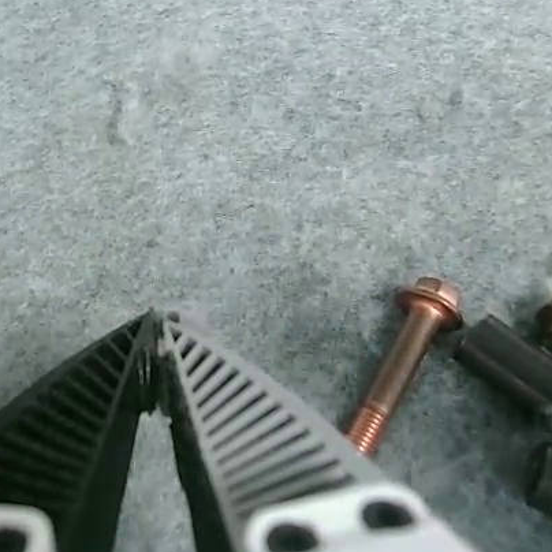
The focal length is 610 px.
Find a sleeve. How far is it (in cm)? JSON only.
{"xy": [514, 365], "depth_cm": 17.1}
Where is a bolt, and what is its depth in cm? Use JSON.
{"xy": [406, 361], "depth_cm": 18.1}
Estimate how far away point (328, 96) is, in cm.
27.0
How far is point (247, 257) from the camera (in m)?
0.22
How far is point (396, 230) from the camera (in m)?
0.22
